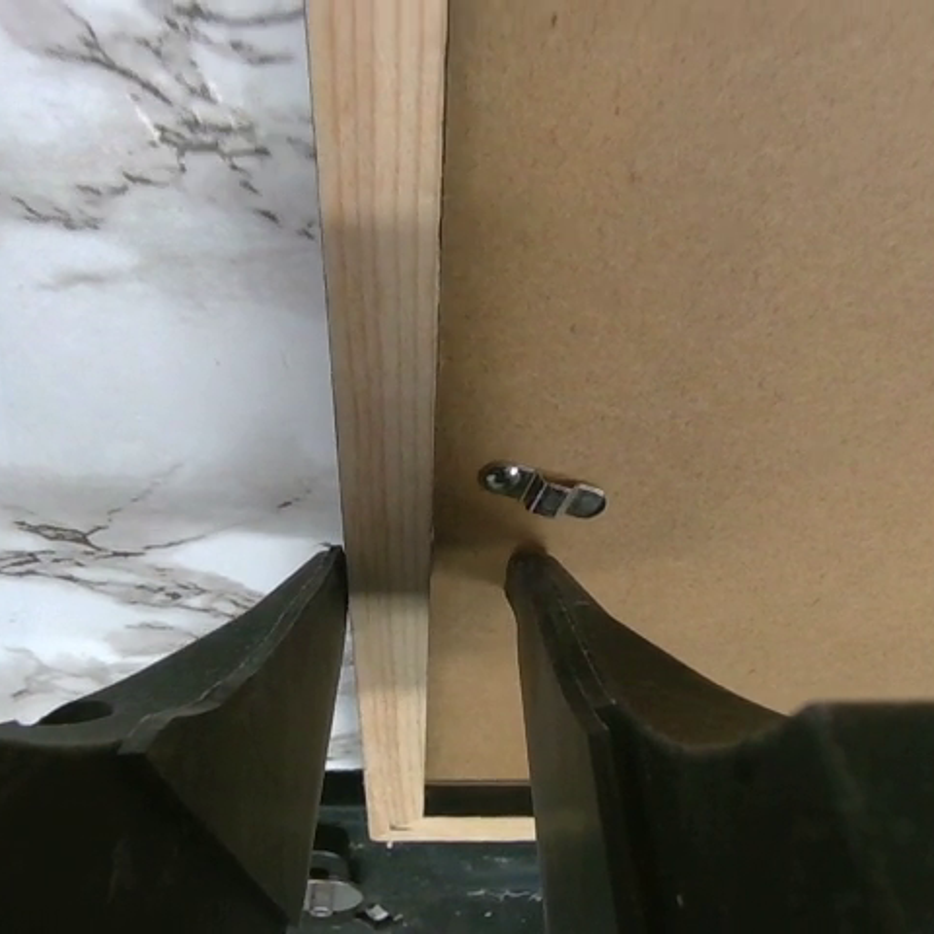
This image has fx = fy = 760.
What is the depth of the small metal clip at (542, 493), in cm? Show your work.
Physical span: about 2.6 cm
Edges: (480, 476), (604, 511)
Span in pixels = sqrt((604 - 480)^2 + (511 - 476)^2) = 129 px
Depth = focal length * physical span / span in pixels = 760 * 2.6 / 129 = 15.3 cm
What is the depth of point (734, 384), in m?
0.13
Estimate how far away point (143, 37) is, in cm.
9.6
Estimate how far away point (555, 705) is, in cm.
9.2
